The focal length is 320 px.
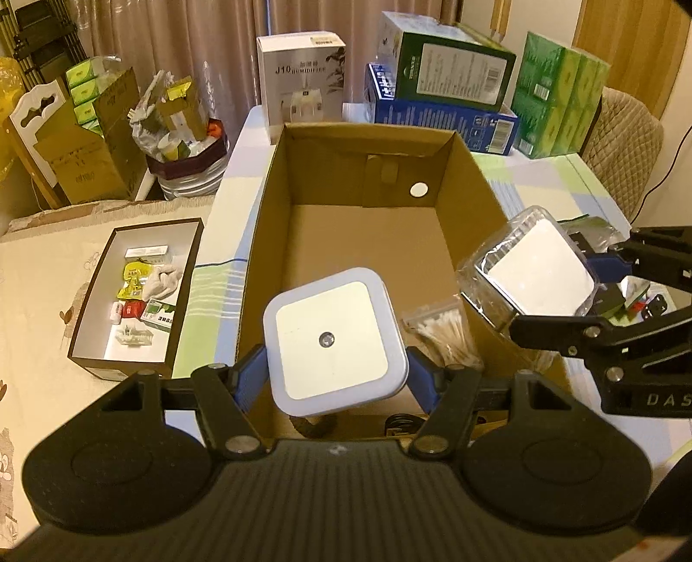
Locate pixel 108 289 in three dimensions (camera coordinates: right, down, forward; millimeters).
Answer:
(-524, 35, 603)

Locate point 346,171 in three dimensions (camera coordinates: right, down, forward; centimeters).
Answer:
(1.1, -13.0, 39.6)

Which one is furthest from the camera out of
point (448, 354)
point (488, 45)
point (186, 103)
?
point (186, 103)

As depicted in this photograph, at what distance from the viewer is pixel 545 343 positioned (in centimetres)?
13.0

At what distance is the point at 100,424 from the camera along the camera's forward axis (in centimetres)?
5.4

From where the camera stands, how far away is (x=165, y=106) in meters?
0.821

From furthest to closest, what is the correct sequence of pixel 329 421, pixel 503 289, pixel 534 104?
pixel 534 104 > pixel 329 421 > pixel 503 289

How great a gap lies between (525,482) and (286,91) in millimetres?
550

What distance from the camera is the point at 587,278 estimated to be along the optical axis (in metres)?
0.147

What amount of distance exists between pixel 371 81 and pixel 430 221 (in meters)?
0.341

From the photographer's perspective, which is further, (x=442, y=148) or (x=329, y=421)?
(x=442, y=148)

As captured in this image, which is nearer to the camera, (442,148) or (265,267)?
(265,267)

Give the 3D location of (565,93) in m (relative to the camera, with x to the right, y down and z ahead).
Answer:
(0.451, -0.358, 0.445)

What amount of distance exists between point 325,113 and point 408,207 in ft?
0.766

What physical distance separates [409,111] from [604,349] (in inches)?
19.88

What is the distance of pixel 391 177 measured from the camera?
40.0 centimetres

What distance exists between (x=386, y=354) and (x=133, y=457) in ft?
0.342

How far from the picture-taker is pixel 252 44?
1.148 m

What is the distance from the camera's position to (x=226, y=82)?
4.239ft

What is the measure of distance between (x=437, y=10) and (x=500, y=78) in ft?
3.266

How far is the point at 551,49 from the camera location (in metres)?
0.383

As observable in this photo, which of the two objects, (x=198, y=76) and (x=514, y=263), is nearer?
(x=514, y=263)

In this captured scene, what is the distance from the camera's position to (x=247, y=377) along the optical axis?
0.117 m
